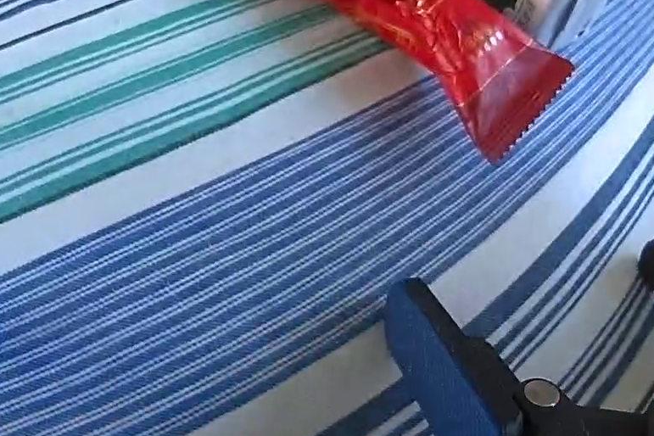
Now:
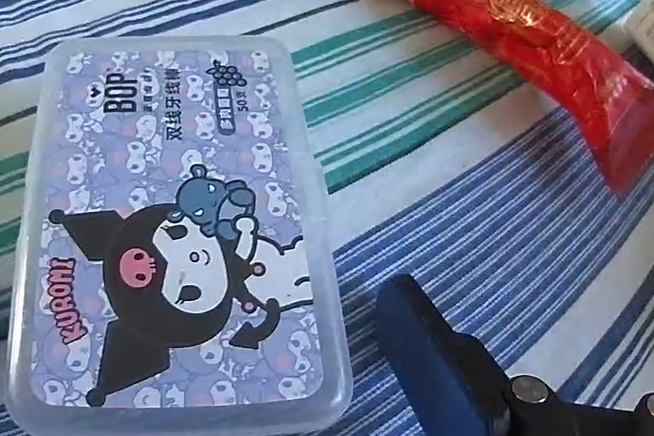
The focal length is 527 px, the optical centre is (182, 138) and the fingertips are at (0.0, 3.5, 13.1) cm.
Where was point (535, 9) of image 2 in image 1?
out of view
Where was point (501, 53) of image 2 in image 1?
[361, 15]
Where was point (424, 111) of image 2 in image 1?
[258, 81]
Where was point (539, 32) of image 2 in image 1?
out of view
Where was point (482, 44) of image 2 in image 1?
[341, 7]
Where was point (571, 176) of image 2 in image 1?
[436, 149]
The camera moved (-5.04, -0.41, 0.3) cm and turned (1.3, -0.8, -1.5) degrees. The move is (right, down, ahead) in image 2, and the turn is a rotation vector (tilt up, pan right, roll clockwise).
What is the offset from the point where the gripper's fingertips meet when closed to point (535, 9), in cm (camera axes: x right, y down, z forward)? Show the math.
In image 1: out of view, so can't triangulate
Depth by eye: about 14.1 cm
Right of the camera: about 11.6 cm
Down from the camera: about -4.2 cm
From the fingertips = (right, down, depth) - fingertips = (11.6, -4.2, 14.1) - (0.0, 3.5, 13.1) = (11.6, -7.7, 1.0) cm
Would the fingertips close on that exact spot? no
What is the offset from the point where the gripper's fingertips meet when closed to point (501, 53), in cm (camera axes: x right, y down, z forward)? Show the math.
In image 1: (361, 15)
Lens distortion: too large to triangulate
Depth by eye: about 15.2 cm
Right of the camera: about 10.7 cm
Down from the camera: about -2.8 cm
From the fingertips = (right, down, depth) - fingertips = (10.7, -2.8, 15.2) - (0.0, 3.5, 13.1) = (10.7, -6.3, 2.1) cm
Would the fingertips close on that exact spot? no
